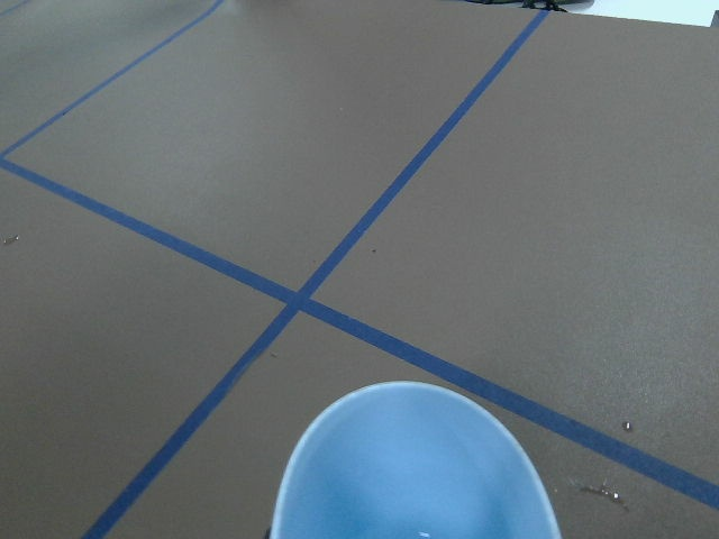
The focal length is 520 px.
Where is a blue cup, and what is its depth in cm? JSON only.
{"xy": [406, 459], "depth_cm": 16.3}
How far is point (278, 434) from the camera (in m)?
0.27
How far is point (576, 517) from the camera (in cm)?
22.0
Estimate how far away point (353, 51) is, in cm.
52.1
